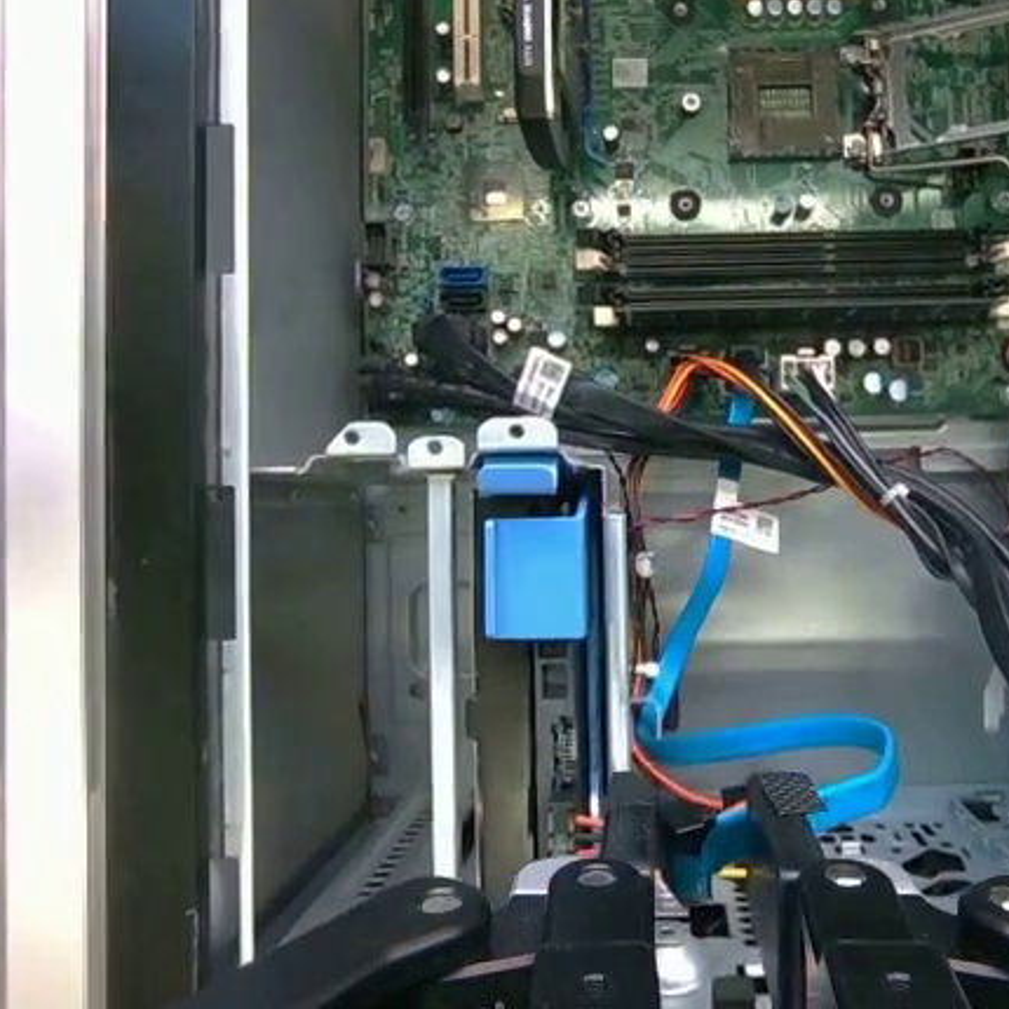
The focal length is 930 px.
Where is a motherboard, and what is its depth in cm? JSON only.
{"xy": [637, 163], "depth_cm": 34.8}
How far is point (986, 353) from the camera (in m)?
0.345
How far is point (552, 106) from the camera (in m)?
0.281
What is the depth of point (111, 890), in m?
0.182
